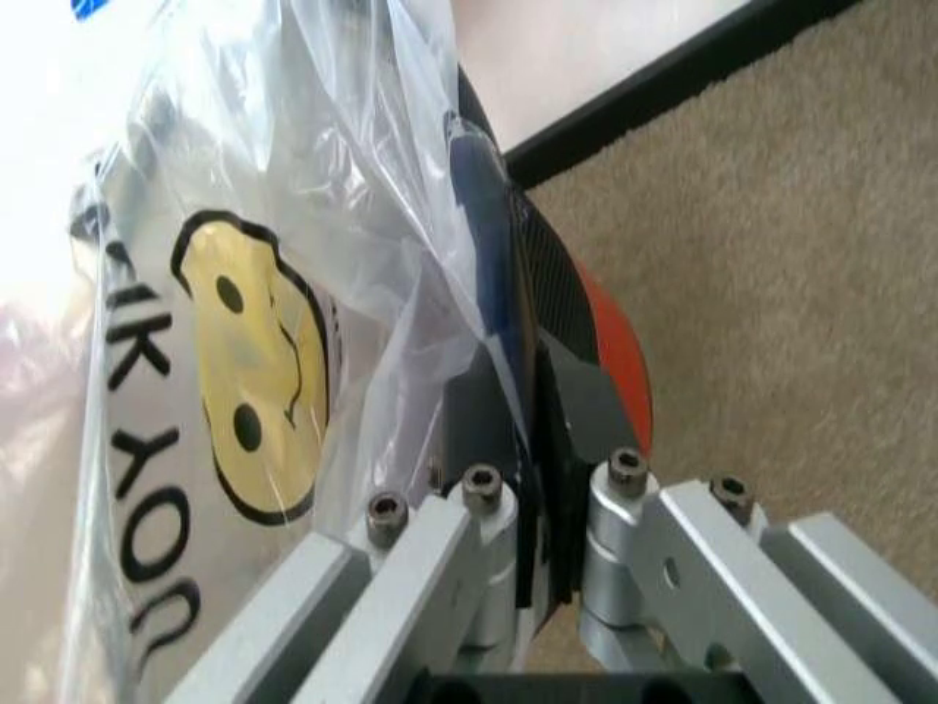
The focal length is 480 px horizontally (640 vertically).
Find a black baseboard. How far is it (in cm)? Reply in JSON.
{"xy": [737, 44], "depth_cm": 41.7}
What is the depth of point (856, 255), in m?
0.357
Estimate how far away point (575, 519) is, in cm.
10.1
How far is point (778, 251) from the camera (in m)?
0.387
